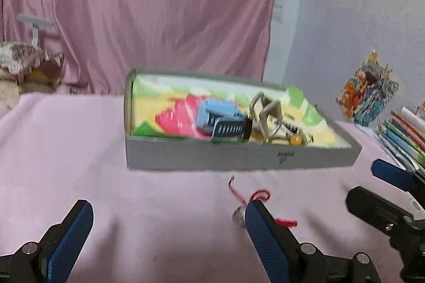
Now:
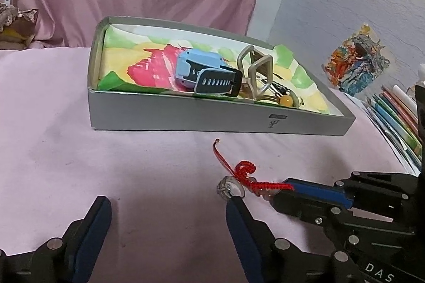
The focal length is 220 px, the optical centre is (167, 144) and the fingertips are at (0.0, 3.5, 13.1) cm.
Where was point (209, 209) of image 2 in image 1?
[224, 232]
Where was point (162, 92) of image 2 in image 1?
[186, 138]
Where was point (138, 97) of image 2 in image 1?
[166, 142]
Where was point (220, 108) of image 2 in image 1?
[234, 150]
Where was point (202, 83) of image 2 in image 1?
[218, 130]
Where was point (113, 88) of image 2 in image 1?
[145, 135]
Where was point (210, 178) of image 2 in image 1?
[226, 209]
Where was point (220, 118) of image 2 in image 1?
[235, 159]
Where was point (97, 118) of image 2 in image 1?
[132, 160]
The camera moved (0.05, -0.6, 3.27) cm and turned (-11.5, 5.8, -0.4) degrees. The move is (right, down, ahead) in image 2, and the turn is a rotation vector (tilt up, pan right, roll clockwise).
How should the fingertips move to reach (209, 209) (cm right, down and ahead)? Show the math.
Same point in image 1: (224, 232)
Lens distortion: too large to triangulate
Estimated depth ~ 13.5 cm
Right of the camera ~ 2.7 cm
Down from the camera ~ 4.2 cm
From the fingertips = (right, down, depth) - fingertips = (2.7, 4.2, 13.5) - (0.0, 3.5, 13.1) = (2.7, 0.7, 0.4) cm
Between the fingers? maybe
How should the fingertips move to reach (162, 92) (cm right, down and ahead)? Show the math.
Same point in image 1: (186, 138)
Lens distortion: small
With the camera's turn undone = (186, 138) rotated by (11.5, -5.8, 0.4) degrees = (164, 93)
Parallax in x = 164 - 162 = 2 px, too small to triangulate
Estimated depth ~ 14.9 cm
Right of the camera = (x - centre x) * depth / focal length = (162 - 167) * 14.9 / 220 = -0.3 cm
Down from the camera = (y - centre y) * depth / focal length = (92 - 144) * 14.9 / 220 = -3.5 cm
From the fingertips = (right, down, depth) - fingertips = (-0.3, -3.5, 14.9) - (0.0, 3.5, 13.1) = (-0.3, -7.0, 1.8) cm
Between the fingers? no
